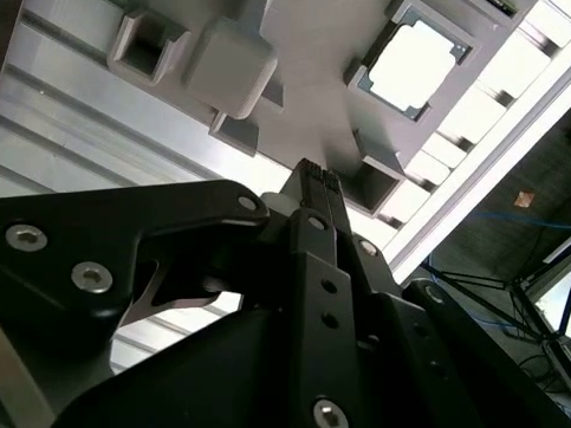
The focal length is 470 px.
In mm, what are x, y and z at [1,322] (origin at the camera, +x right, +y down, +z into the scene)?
(-45, 17, 72)

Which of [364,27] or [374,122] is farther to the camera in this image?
[374,122]

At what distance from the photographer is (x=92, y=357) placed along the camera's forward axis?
0.243 ft

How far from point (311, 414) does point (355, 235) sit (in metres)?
0.08

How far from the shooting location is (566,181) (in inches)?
52.15

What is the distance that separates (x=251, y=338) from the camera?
0.08 m

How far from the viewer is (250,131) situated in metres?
0.31

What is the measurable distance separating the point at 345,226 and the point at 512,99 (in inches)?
9.91

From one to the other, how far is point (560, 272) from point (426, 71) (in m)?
1.22

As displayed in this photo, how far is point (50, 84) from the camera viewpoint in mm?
316

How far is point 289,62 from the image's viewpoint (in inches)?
12.07

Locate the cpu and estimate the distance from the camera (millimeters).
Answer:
(411,66), 294 millimeters

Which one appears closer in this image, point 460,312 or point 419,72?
point 460,312

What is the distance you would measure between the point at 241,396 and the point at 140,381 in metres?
0.01

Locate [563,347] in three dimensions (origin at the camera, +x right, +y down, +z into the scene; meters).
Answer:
(0.680, 0.326, 1.153)

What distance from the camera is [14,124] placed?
330 millimetres

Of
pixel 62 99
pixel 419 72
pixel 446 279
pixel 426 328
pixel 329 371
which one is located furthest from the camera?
pixel 446 279

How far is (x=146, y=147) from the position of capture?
1.120 feet
